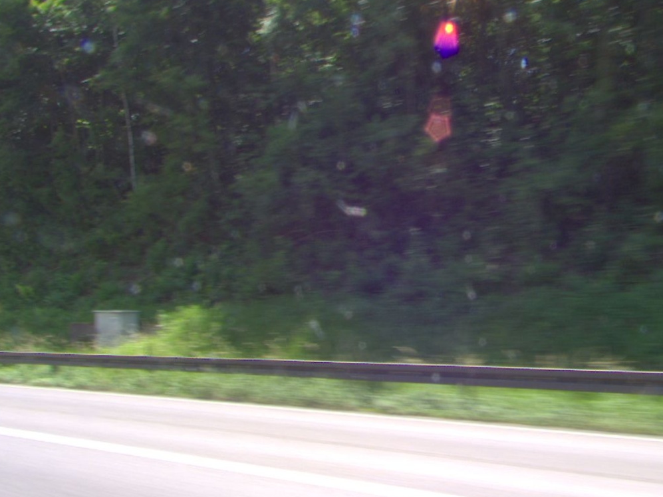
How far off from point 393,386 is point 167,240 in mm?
19783

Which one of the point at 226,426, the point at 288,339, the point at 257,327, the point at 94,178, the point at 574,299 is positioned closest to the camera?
the point at 226,426

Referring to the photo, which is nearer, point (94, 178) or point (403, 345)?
point (403, 345)

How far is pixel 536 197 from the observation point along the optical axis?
16.3 m

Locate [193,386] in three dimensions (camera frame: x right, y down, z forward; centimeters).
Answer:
(-281, 274, 1372)

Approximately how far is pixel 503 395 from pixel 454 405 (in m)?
0.94

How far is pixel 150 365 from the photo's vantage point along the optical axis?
15.0m

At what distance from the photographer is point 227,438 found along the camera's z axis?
8.39 m

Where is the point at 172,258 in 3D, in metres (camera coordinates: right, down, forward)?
(-6.22, 0.41, 27.07)

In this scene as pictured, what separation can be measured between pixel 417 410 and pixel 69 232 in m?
31.1

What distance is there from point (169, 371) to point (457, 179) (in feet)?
33.6

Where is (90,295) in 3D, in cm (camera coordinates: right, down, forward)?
(-959, 187, 2768)

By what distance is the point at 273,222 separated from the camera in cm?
2339

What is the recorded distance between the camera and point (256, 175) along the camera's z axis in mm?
24830

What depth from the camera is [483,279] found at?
49.2 ft

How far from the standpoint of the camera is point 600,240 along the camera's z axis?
14436mm

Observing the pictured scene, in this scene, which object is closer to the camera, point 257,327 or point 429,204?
point 257,327

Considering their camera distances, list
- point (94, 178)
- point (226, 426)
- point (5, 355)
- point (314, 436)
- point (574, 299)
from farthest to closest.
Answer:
1. point (94, 178)
2. point (5, 355)
3. point (574, 299)
4. point (226, 426)
5. point (314, 436)

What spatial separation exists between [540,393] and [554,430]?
5.24ft

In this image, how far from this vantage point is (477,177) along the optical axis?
64.7ft

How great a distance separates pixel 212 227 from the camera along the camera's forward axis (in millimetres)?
27133

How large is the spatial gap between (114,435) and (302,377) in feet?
13.7

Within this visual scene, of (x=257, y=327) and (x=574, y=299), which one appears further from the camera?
(x=257, y=327)
